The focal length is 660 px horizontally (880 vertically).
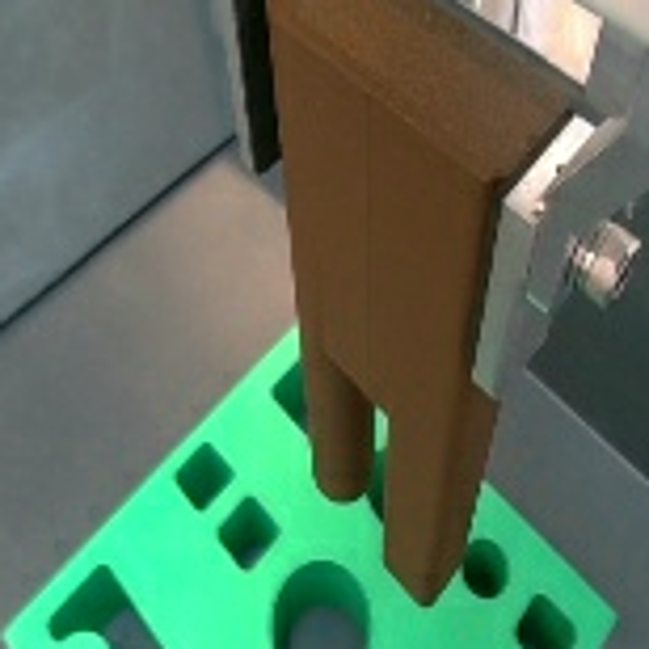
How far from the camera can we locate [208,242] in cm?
54.0

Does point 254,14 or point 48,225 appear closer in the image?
point 254,14

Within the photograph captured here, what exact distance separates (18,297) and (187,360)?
13.9cm

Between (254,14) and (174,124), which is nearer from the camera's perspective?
(254,14)

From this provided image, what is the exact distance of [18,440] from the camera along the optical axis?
1.500 feet

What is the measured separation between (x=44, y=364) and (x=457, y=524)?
0.389 meters

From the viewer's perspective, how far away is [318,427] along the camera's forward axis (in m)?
0.213

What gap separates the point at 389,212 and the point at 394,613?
0.832 ft

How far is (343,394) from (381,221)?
0.072 meters

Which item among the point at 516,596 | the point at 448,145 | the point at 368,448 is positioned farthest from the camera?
the point at 516,596

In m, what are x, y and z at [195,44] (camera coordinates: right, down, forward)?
(-0.108, -0.177, 0.567)

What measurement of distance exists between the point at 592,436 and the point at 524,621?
0.417 feet

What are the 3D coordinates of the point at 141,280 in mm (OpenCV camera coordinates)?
(-144, -26, 523)

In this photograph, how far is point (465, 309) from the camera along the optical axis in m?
0.124

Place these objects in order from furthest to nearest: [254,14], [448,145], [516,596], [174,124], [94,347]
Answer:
1. [174,124]
2. [94,347]
3. [516,596]
4. [254,14]
5. [448,145]

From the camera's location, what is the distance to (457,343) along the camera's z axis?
130 millimetres

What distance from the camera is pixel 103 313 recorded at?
508 mm

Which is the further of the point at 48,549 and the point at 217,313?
the point at 217,313

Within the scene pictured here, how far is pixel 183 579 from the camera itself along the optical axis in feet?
1.171

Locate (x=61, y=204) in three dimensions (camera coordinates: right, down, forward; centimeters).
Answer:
(-20.3, -6.9, 51.7)

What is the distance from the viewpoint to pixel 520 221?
10.4 centimetres

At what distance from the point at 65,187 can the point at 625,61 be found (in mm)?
492

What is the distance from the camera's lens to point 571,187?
0.103 meters
